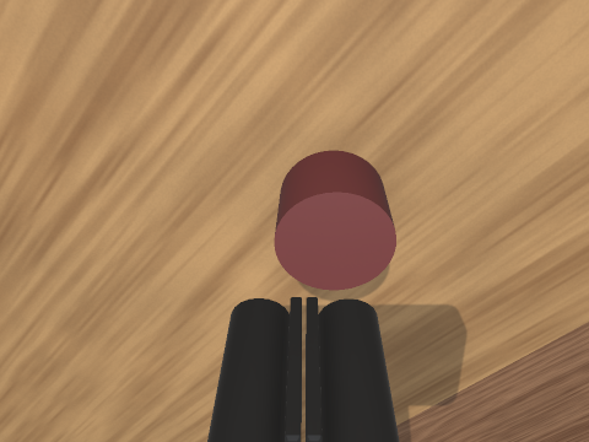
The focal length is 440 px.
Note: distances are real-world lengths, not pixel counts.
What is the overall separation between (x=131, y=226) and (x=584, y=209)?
16.3cm

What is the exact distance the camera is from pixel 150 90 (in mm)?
136

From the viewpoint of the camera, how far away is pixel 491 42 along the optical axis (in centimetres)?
12.4

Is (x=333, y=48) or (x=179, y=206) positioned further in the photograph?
(x=179, y=206)

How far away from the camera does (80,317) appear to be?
0.19 m

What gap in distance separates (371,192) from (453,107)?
3.8 cm

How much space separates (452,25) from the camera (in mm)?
122

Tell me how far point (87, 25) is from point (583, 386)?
0.25m

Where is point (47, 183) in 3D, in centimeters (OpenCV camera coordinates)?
(-8.7, -1.3, 15.6)

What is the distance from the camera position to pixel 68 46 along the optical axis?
5.11 inches

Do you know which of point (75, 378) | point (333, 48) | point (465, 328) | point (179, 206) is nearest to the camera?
point (333, 48)

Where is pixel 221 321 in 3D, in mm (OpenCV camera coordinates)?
(-32, 43, 192)

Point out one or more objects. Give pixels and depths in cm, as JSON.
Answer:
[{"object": "cylinder", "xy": [334, 221], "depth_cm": 12.8}]

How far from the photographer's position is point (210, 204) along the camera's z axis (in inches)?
6.24

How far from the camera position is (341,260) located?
136 millimetres

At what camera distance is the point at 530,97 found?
0.13 m

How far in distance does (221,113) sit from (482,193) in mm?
92

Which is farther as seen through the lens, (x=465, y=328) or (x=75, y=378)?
(x=75, y=378)
